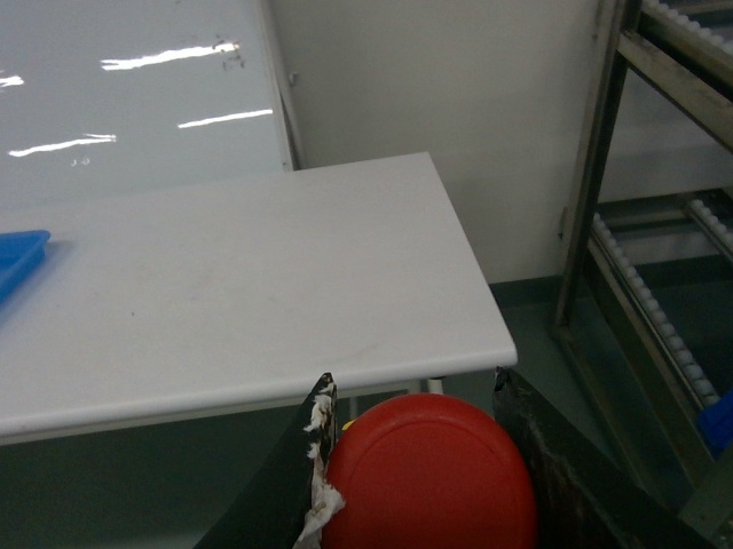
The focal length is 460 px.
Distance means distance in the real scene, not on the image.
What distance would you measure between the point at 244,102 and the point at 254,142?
6.8 cm

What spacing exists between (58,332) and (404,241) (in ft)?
1.45

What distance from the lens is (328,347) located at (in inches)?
19.25

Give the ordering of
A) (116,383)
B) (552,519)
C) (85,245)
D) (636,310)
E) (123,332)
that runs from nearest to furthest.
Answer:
(552,519) < (116,383) < (123,332) < (85,245) < (636,310)

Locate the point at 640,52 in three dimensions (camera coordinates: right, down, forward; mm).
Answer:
(458, -415, 803)

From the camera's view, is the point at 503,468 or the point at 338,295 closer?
the point at 503,468

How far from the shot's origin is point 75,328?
55.2 centimetres

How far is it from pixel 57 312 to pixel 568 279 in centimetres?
112.2

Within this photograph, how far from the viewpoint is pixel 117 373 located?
487 millimetres

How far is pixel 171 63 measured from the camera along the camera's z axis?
772mm

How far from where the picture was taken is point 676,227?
1340 mm

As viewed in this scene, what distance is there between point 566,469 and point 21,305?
2.379 feet

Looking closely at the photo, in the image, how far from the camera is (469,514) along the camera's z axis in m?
0.07

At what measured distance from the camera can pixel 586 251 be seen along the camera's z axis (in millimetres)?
1189

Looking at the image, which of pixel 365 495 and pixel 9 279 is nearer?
pixel 365 495

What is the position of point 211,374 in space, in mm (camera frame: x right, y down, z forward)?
(-171, 89, 473)

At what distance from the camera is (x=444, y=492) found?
75 mm

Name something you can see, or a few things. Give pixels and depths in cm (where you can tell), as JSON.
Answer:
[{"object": "shallow blue tray", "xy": [18, 257]}, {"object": "red button", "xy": [431, 476], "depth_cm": 7.6}]
